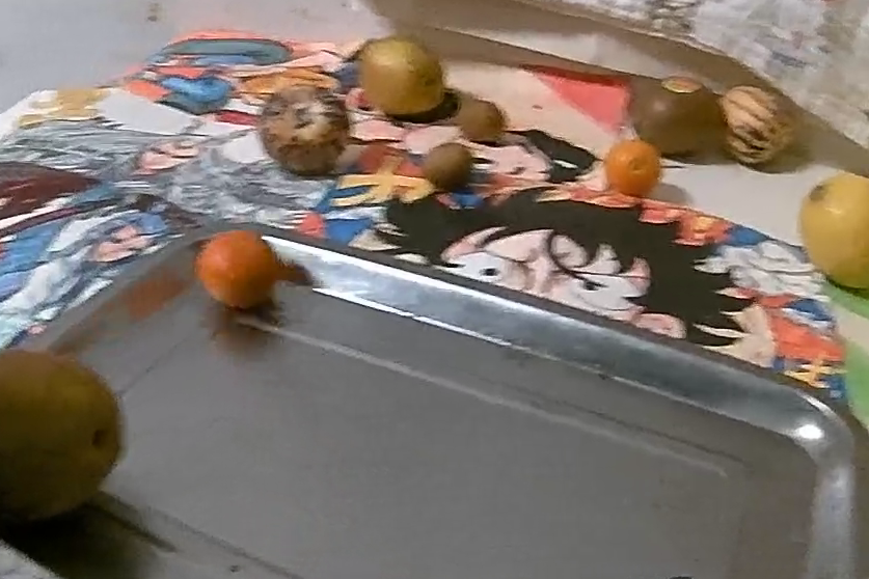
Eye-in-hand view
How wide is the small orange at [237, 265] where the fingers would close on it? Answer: 3.2 cm.
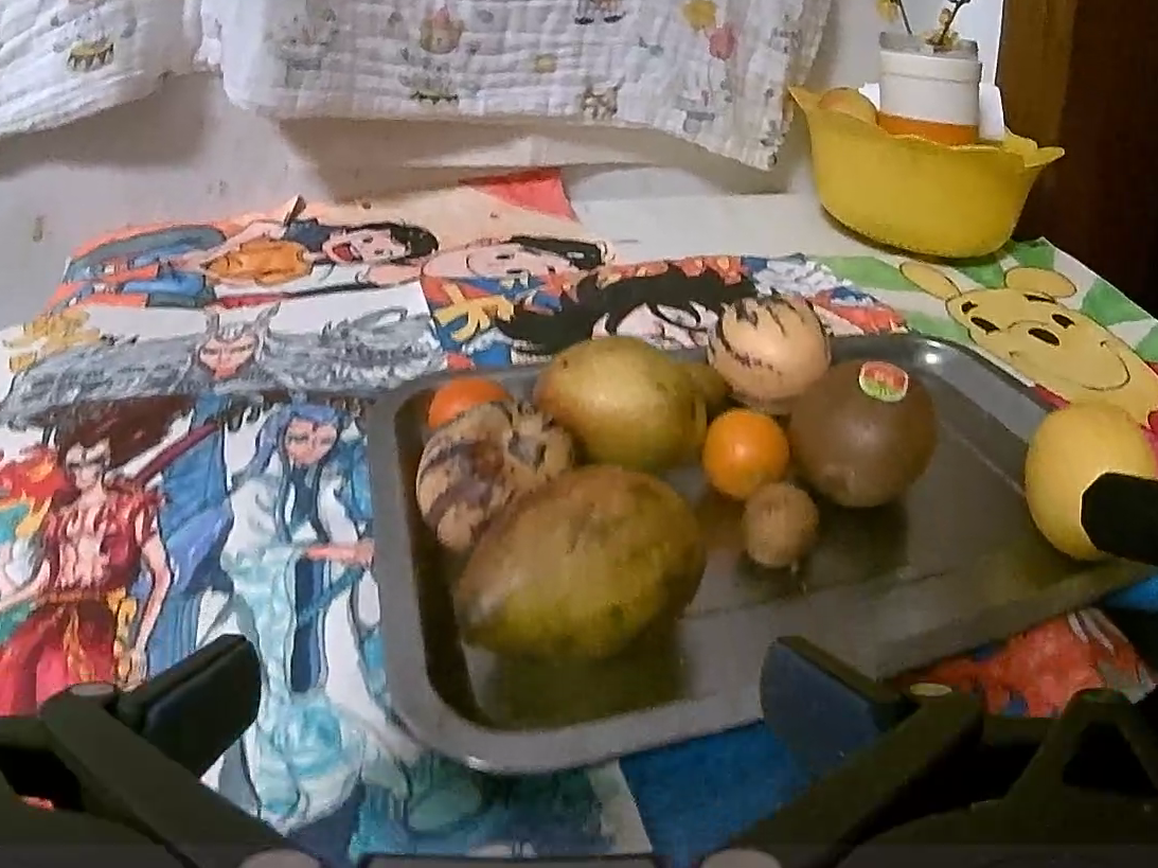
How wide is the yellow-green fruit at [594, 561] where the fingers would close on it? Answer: 4.8 cm.
